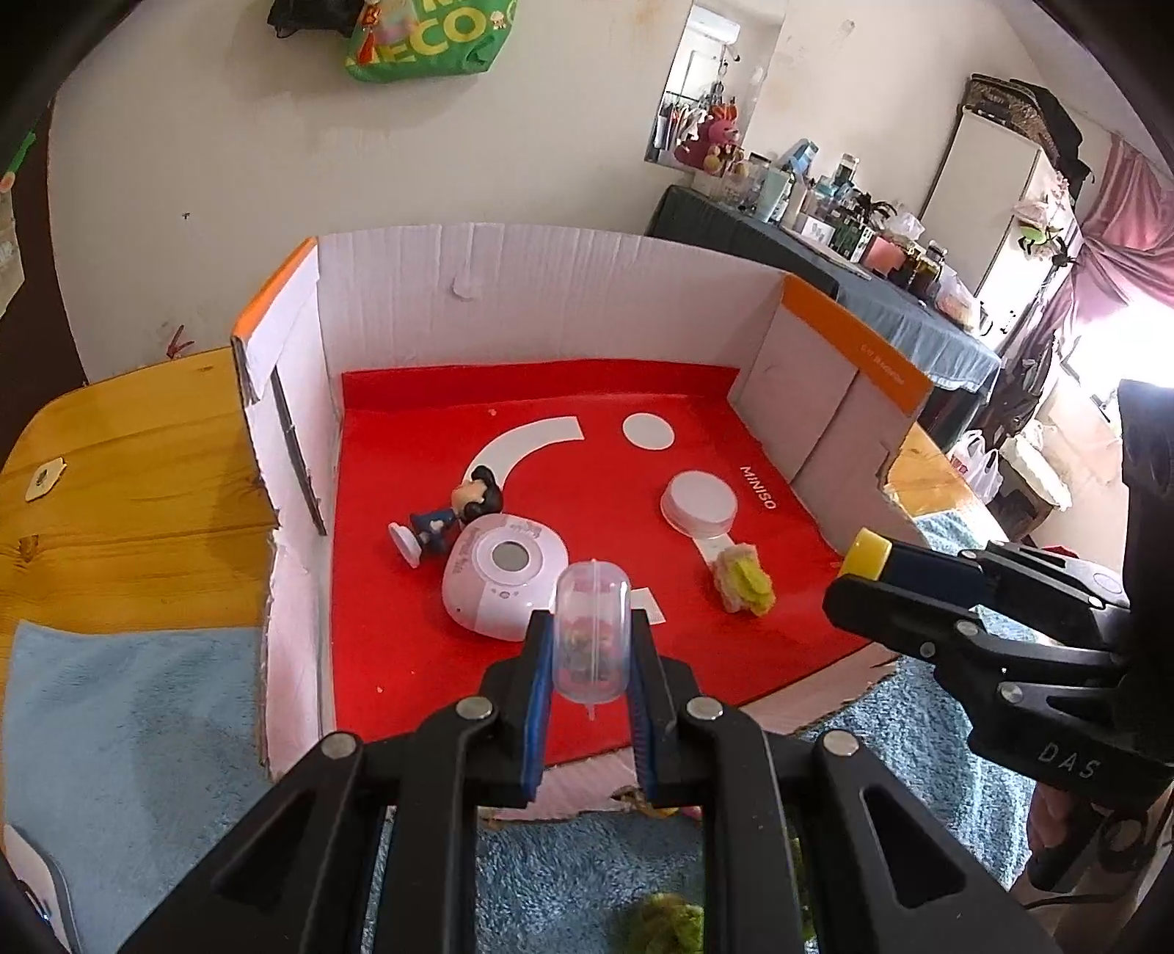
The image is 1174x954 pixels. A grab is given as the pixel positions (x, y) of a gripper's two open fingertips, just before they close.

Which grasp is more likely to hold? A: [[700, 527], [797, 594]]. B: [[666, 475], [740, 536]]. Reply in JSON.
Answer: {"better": "B", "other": "finger_hits_object"}

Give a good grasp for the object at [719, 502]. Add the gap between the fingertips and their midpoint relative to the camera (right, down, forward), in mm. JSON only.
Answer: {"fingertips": [[648, 478], [747, 537]], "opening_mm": 61, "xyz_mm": [58, 0, 232]}

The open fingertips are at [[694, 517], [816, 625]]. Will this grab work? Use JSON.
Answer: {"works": false, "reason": "slips"}

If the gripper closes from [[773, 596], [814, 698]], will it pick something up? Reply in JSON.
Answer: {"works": false, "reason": "slips"}

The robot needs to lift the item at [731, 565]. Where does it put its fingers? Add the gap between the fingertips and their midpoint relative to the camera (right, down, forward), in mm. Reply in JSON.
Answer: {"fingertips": [[700, 553], [780, 621]], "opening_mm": 49, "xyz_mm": [70, 36, 196]}

